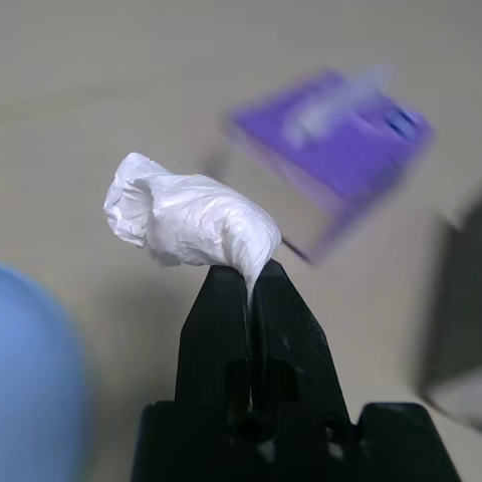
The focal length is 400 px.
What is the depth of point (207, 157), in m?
0.318
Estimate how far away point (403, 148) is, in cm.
25.8
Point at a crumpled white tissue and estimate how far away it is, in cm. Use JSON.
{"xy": [186, 221], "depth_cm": 11.7}
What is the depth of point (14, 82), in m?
0.356
